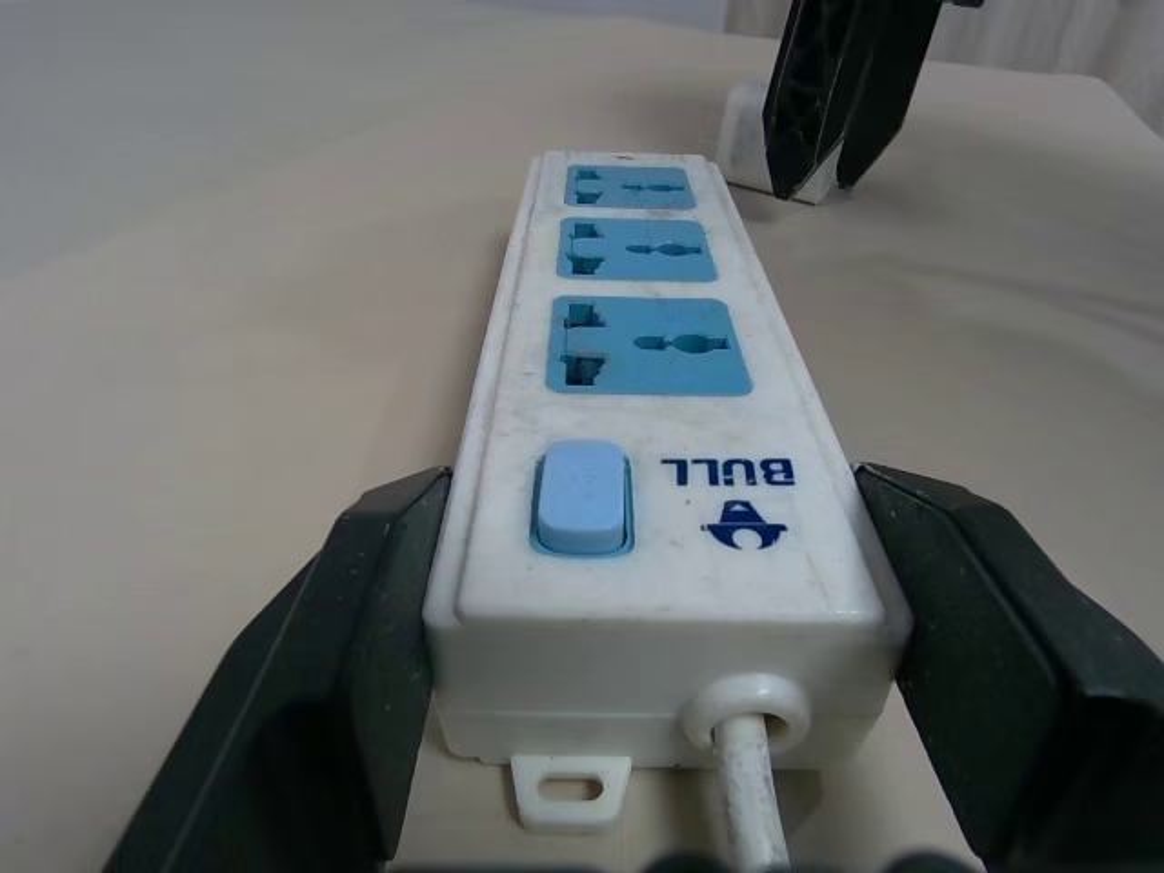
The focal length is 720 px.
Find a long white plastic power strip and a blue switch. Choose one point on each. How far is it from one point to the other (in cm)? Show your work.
Long white plastic power strip: at (661, 568), depth ≈ 8.4 cm
Blue switch: at (584, 482), depth ≈ 9.1 cm
Gap in the image plane ≈ 1.3 cm
Depth gap = 9.1 - 8.4 = 0.7 cm
Straight-line distance = √(gap in the image plane² + depth gap²) = √(1.3² + 0.7²) = 1.5 cm
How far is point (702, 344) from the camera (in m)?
0.129
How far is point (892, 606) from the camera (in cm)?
8.1
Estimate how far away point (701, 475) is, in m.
0.097
